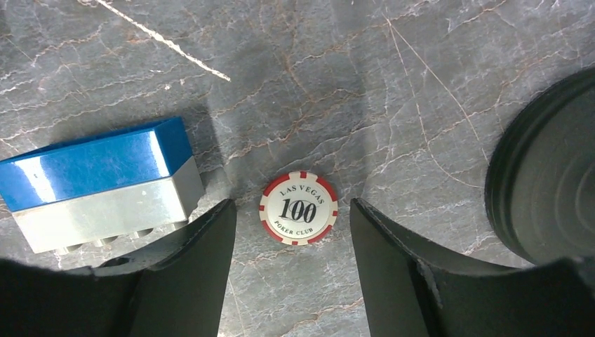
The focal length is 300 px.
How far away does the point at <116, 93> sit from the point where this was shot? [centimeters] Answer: about 13.4 cm
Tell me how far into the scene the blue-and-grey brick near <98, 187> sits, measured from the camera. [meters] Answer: about 0.114 m
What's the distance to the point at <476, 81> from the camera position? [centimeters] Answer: about 14.3 cm
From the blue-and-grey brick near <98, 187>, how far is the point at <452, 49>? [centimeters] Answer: about 16.1 cm
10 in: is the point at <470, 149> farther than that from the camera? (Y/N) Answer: N
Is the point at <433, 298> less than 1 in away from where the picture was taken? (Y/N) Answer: N
